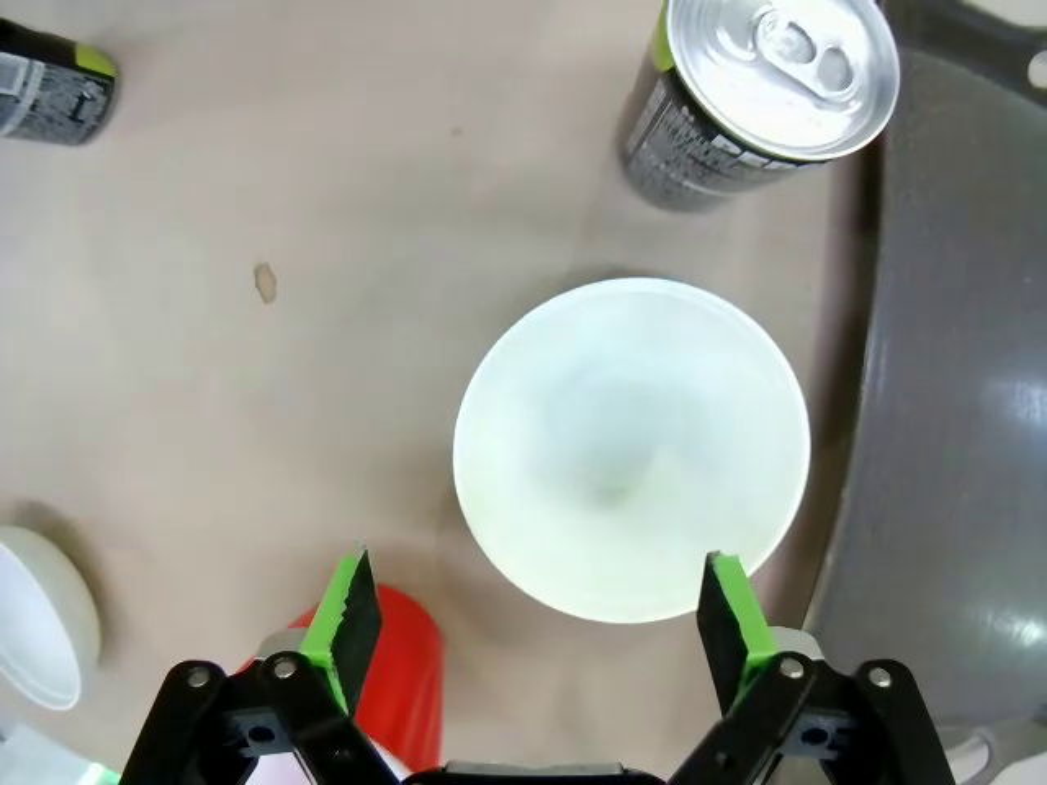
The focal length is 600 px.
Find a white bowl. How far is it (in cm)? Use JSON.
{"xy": [632, 444], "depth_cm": 22.9}
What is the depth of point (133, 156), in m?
0.218
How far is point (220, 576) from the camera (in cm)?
25.8
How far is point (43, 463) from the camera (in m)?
0.256
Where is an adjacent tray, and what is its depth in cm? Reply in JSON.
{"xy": [967, 360], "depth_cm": 20.7}
